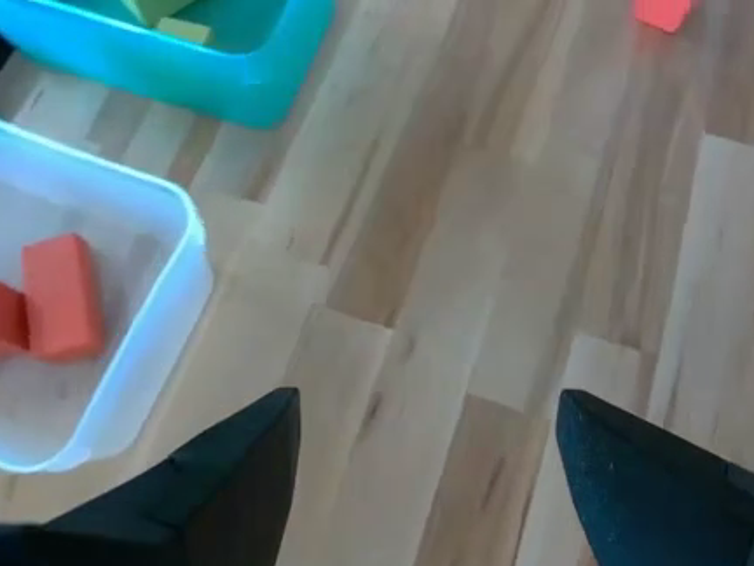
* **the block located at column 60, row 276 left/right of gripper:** left
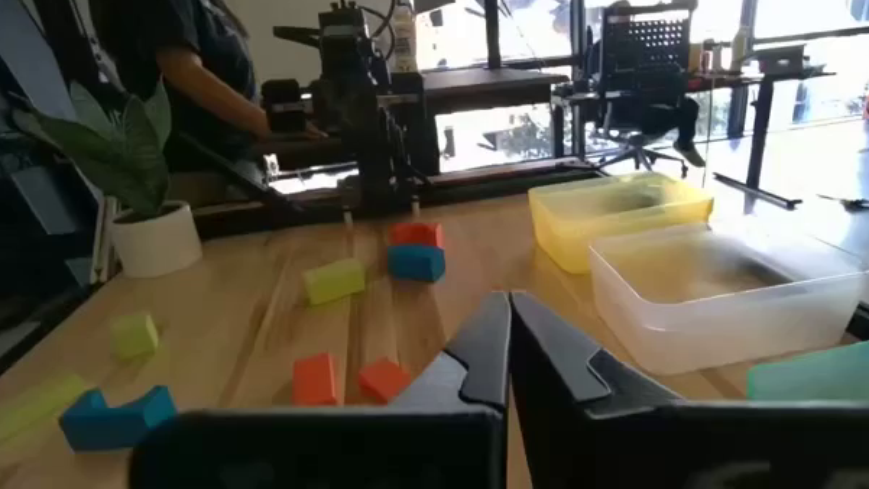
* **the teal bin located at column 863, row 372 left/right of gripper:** right
